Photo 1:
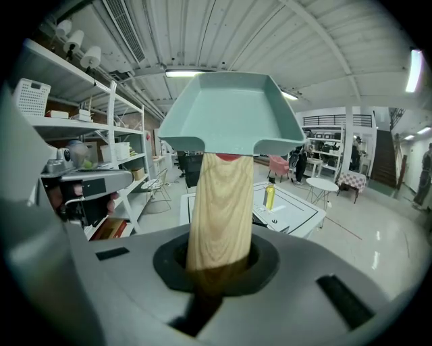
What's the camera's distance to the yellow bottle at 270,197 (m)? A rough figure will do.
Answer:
0.5
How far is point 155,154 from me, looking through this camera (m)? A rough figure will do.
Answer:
4.2
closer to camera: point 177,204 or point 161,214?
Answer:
point 161,214
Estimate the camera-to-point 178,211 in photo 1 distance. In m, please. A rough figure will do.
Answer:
1.8
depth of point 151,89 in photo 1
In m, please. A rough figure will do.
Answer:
2.3
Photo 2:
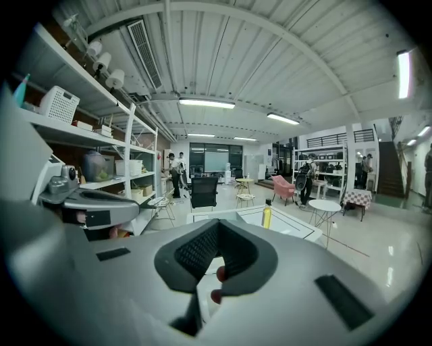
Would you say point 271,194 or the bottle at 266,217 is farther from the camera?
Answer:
point 271,194
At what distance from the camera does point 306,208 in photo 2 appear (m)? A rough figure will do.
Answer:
2.2
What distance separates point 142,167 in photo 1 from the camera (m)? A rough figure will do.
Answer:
1.7
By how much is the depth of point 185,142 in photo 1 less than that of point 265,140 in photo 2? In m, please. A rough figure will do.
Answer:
4.4
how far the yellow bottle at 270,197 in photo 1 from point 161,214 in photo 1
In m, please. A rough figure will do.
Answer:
1.8
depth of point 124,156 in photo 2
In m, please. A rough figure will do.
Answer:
1.0
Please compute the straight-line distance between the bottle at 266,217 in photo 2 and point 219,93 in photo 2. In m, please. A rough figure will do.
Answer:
2.7
